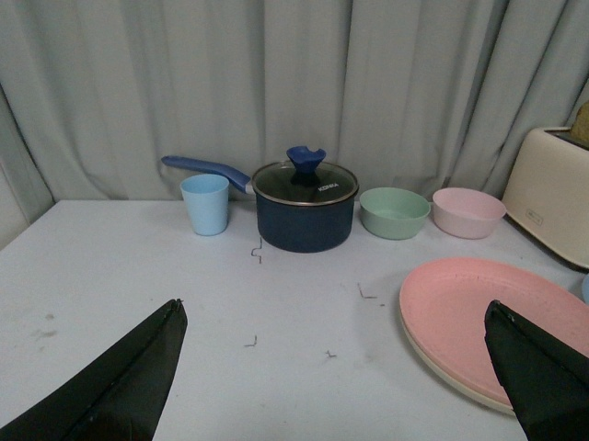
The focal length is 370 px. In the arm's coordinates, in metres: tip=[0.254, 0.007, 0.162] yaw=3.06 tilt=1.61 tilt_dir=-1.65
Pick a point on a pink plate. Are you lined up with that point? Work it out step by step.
Pink plate: at (446, 294)
Going straight down, the gripper lands: below the picture
Offset right in the picture ≈ 0.198 m
Offset up in the picture ≈ 0.297 m
Picture right, in the arm's axes = (cos(yaw), sin(yaw)) = (cos(3.06), sin(3.06)) = (-0.997, 0.082)
Picture up, in the arm's axes = (-sin(yaw), cos(yaw)) = (-0.082, -0.997)
Move = offset right × picture right + offset up × picture up = 0.198 × (-0.997, 0.082) + 0.297 × (-0.082, -0.997) = (-0.222, -0.280) m
New position = tip + move = (0.254, 0.007) + (-0.222, -0.280) = (0.032, -0.273) m
Distance to move = √((-0.222)² + (-0.280)²) = 0.357 m
Lined up (within 0.02 m)? 0.357 ≥ 0.02, so no
